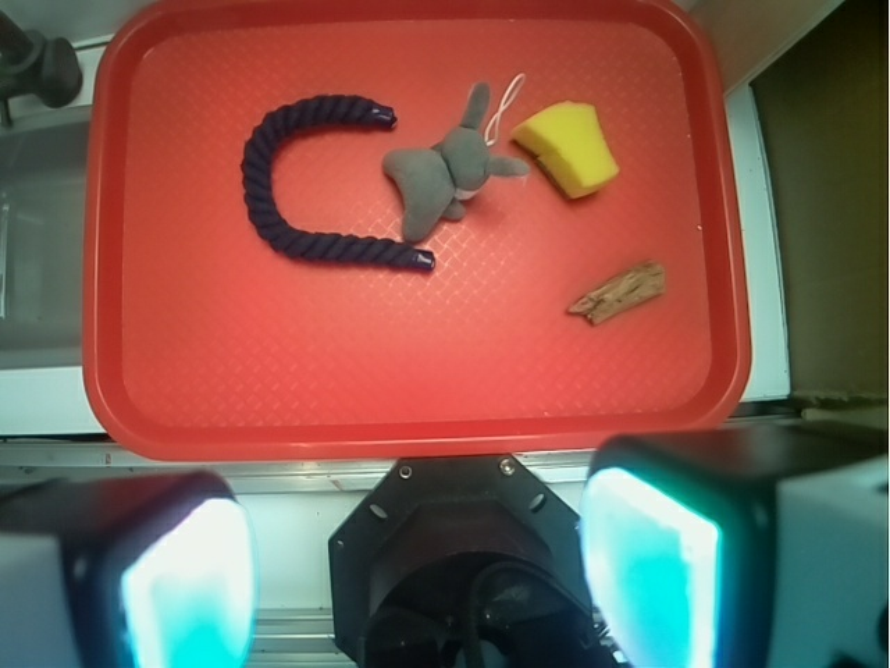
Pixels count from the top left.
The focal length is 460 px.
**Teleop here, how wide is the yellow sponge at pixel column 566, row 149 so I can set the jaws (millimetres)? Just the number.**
41

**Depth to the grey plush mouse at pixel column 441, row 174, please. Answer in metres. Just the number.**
0.258

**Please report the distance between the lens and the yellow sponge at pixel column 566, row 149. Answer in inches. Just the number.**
10.5

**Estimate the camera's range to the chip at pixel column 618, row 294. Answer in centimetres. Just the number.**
27.7

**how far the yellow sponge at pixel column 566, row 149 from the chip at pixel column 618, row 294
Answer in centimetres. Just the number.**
9.2

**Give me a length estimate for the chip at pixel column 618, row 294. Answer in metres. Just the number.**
0.060

